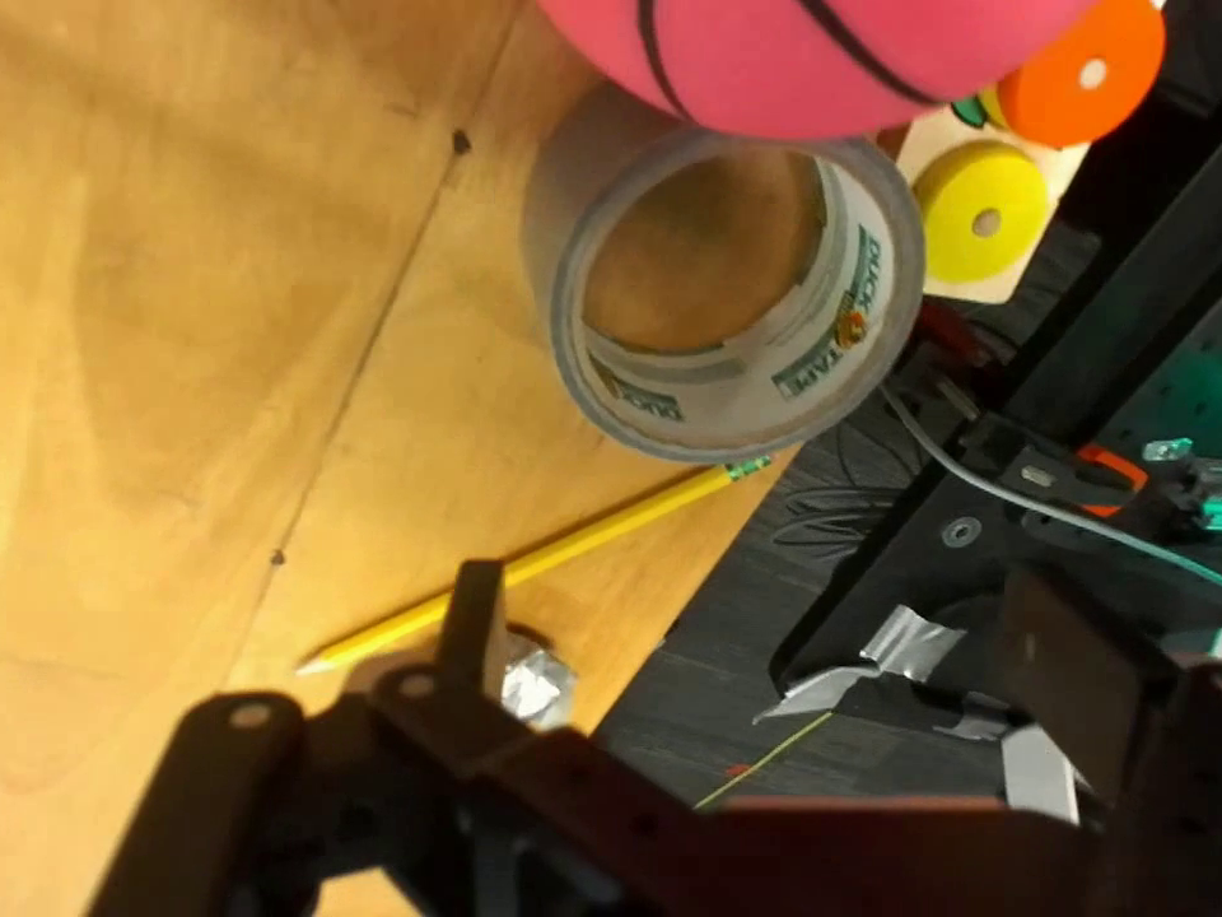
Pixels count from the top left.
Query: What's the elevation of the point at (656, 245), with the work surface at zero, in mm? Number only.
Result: 0
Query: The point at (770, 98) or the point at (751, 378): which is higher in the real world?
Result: point at (770, 98)
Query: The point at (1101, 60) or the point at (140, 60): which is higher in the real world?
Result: point at (1101, 60)
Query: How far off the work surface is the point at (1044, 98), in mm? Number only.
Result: 34
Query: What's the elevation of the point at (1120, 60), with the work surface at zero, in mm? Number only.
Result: 35
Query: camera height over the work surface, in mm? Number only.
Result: 239
